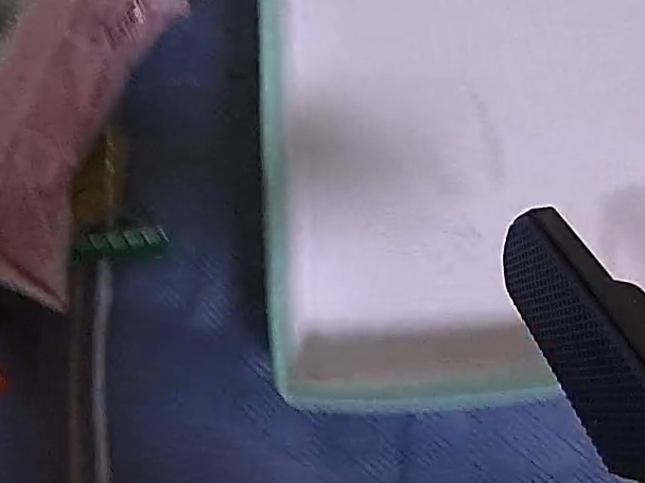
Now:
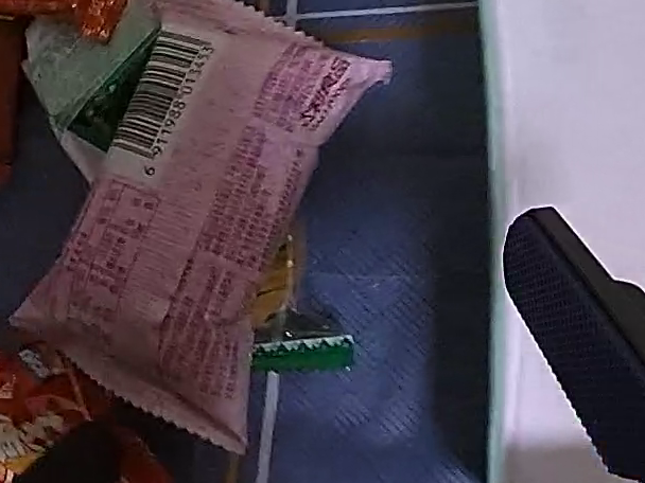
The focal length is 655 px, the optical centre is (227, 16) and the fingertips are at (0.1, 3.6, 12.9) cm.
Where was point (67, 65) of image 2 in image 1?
out of view
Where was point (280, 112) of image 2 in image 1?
[91, 30]
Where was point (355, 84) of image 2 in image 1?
[156, 13]
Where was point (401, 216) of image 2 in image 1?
[206, 131]
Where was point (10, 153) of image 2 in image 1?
out of view
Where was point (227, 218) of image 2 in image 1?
[46, 109]
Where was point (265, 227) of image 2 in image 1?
[77, 118]
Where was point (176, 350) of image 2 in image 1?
[4, 217]
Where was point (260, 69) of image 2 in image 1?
out of view
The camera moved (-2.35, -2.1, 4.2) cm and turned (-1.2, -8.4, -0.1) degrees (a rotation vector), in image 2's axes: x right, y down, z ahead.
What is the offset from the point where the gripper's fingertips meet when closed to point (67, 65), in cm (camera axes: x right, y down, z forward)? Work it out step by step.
Same point in image 1: out of view, so can't triangulate
Depth by eye ≈ 19.8 cm
Right of the camera ≈ -5.0 cm
Down from the camera ≈ 1.5 cm
Offset = (right, down, depth) - fingertips = (-5.0, 1.5, 19.8) - (0.1, 3.6, 12.9) = (-5.1, -2.1, 6.9) cm
Between the fingers? no
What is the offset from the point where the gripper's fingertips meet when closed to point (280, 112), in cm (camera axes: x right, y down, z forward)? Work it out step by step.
Same point in image 1: (91, 30)
Lens distortion: small
With the camera's turn undone = (91, 30) rotated by (1.2, 8.4, 0.1) degrees = (189, 16)
Shift in y = 16 - 112 = -96 px
Pixels from centre = 16 - 16 = 0 px
Depth = (focal length × move down - pixels from centre × move ahead) / shift = (655 × (-2.1) - 0 × 4.2) / (-96) = (-1375.5 - 0) / (-96) = -1375.5 / (-96) = 14.3 cm
Right of the camera = (x - centre x) × depth / focal length = (280 - 227) × 14.3 / 655 = 1.2 cm
Down from the camera = (y - centre y) × depth / focal length = (112 - 16) × 14.3 / 655 = 2.1 cm
Offset = (right, down, depth) - fingertips = (1.2, 2.1, 14.3) - (0.1, 3.6, 12.9) = (1.1, -1.5, 1.4) cm
Between the fingers? no
